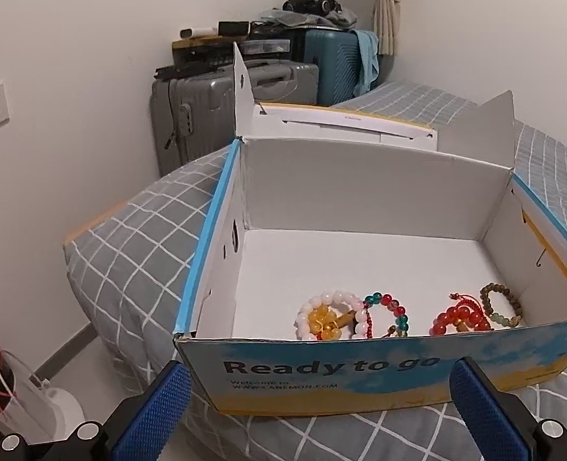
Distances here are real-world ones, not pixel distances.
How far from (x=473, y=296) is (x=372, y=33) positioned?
1.140 metres

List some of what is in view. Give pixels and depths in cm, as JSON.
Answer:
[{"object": "open cardboard box", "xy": [374, 382], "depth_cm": 17.8}]

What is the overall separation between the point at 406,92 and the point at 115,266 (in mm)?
1161

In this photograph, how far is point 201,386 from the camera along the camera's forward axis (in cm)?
18.3

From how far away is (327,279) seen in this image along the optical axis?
334 millimetres

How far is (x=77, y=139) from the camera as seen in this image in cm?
66.8

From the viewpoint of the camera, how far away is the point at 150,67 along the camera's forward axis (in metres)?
0.747

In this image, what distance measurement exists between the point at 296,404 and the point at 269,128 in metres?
0.456

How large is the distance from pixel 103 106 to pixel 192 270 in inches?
29.18

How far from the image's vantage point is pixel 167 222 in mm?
399

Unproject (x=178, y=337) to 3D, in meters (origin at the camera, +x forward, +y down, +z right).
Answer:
(0.150, 0.051, -0.054)

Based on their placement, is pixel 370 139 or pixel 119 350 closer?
pixel 119 350

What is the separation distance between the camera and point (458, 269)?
350mm

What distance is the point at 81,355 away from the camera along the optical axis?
0.827m

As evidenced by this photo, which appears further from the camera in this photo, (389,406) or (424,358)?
(389,406)

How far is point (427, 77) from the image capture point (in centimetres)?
116.9

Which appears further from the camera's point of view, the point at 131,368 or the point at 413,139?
the point at 413,139

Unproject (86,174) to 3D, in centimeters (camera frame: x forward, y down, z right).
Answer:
(72.7, -16.4, -51.6)
